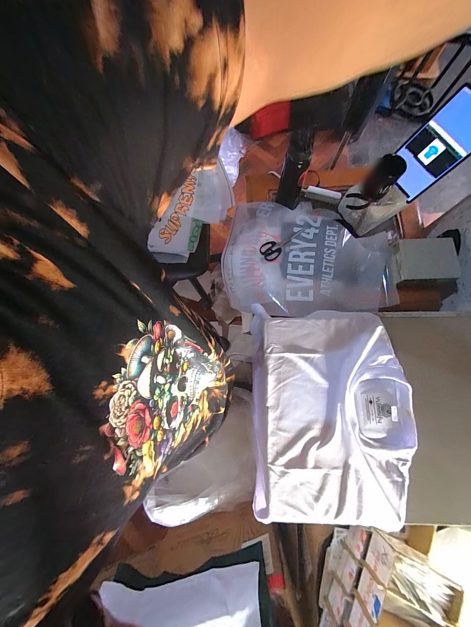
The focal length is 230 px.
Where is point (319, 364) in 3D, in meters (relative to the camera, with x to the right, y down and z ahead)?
(0.178, 0.108, 0.477)

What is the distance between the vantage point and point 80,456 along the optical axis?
0.534 ft

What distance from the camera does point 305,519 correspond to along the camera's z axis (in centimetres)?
41.2

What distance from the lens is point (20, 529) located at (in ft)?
0.46

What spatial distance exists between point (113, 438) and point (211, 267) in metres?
1.28

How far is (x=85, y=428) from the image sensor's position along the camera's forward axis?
168 millimetres

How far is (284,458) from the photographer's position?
1.430ft

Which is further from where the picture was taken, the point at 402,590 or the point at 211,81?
the point at 402,590

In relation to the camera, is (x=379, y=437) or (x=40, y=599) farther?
(x=379, y=437)

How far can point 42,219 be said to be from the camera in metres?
0.14

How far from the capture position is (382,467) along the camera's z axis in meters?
0.42

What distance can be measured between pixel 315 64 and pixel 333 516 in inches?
23.70

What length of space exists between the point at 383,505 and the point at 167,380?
1.521 ft

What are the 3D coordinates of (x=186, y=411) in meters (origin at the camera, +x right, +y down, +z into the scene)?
(-0.068, 0.135, 0.309)

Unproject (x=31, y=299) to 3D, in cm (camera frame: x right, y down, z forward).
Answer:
(-12.5, -0.8, 13.8)

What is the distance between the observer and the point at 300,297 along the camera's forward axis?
72.7cm

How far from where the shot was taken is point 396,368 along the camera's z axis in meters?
0.45

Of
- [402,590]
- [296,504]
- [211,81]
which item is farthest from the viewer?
[402,590]

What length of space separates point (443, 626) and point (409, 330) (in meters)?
0.60

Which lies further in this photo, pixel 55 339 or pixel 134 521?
pixel 134 521

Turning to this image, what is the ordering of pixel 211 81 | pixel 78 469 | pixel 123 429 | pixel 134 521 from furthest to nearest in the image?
pixel 134 521 → pixel 123 429 → pixel 78 469 → pixel 211 81

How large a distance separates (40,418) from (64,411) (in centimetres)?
1.3

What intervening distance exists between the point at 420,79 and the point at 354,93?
1.80 metres
